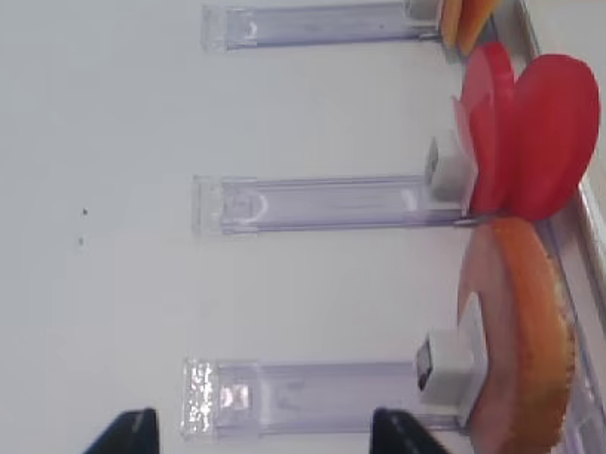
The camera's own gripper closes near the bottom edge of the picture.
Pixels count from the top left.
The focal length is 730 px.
### In end-effector terms, how much left/right and up/down until the tool tip points at the tomato slices @ (530,132)? Roughly is fine.
13 cm right, then 0 cm up

### How far is it, along the gripper's heading, from the fingertips to the tomato slices @ (530,132)? Roughly is fine.
about 24 cm

